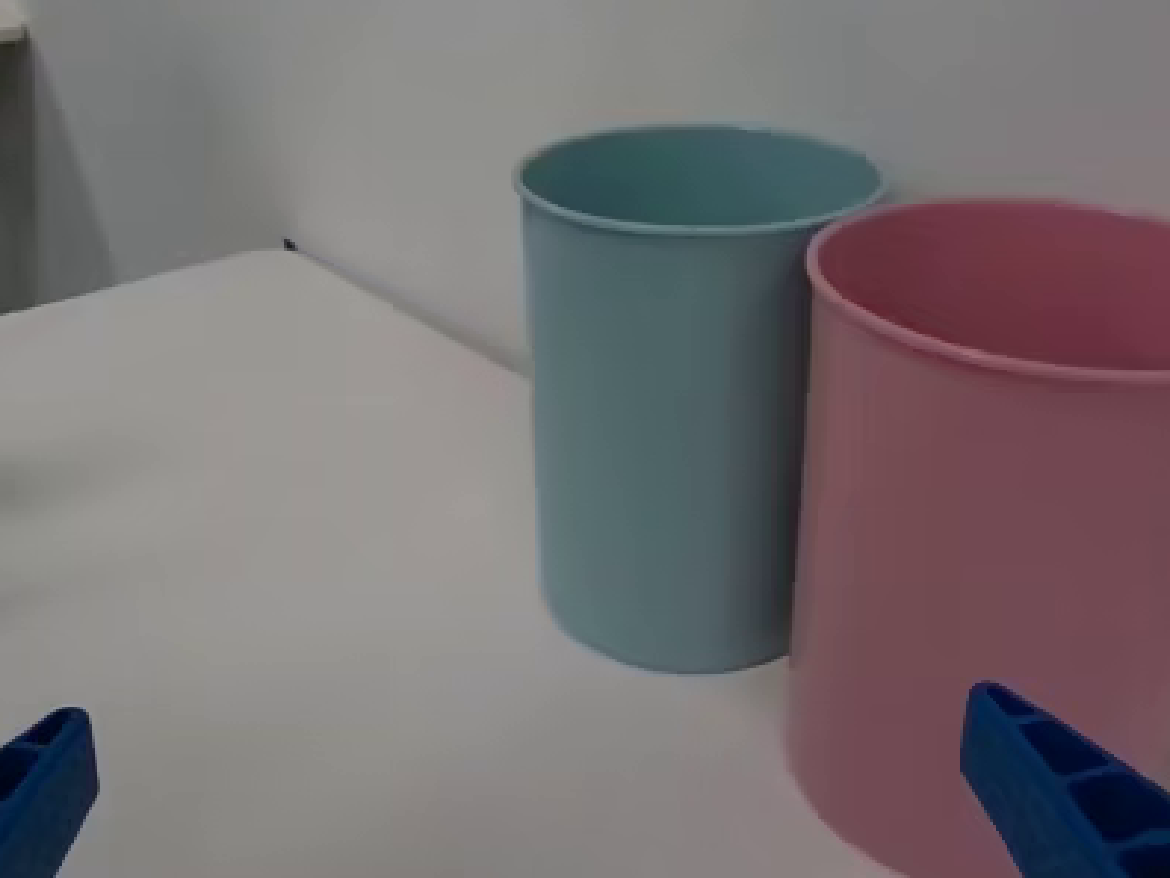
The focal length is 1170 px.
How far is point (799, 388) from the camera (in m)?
0.489
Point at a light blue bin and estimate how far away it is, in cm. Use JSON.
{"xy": [669, 311], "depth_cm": 46.1}
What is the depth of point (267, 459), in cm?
74.6
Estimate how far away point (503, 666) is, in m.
0.561
